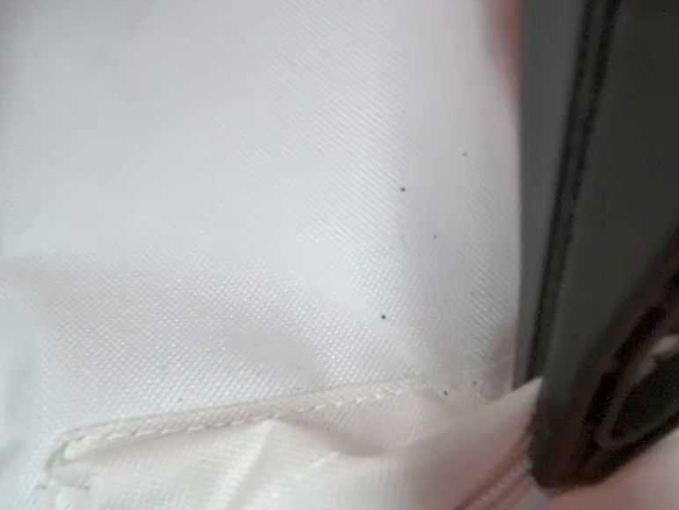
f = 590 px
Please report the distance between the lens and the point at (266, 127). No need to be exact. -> 129 millimeters
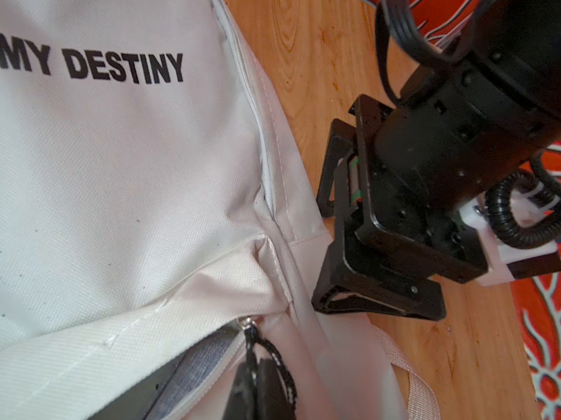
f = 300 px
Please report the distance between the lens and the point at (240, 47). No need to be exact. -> 245 millimeters
